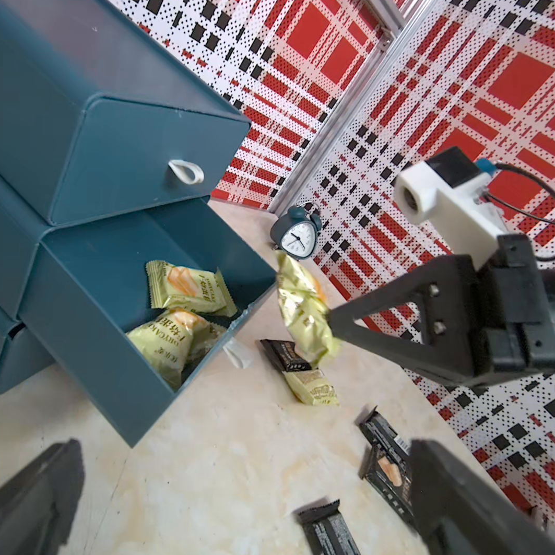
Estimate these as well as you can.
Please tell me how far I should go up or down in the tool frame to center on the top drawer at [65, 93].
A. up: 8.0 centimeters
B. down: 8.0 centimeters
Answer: A
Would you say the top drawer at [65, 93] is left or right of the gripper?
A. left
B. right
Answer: A
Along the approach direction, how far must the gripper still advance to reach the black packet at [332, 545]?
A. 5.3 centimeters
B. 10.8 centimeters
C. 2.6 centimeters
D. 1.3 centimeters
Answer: B
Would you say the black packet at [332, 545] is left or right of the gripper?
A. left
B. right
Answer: B
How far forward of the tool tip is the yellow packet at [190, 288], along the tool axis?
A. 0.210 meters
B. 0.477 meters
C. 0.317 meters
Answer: A
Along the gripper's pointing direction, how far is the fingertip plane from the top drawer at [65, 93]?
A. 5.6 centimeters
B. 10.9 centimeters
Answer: B
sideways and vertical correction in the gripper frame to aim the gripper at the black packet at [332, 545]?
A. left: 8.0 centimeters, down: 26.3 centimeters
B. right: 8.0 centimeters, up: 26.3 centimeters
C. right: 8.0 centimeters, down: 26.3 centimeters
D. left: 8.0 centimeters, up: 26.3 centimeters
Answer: C
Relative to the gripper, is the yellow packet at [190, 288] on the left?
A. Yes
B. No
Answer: A
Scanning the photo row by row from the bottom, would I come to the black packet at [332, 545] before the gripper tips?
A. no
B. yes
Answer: B
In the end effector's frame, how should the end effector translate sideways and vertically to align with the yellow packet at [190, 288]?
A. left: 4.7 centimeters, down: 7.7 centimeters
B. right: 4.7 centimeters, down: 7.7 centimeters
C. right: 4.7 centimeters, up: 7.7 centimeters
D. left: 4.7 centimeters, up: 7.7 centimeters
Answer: A
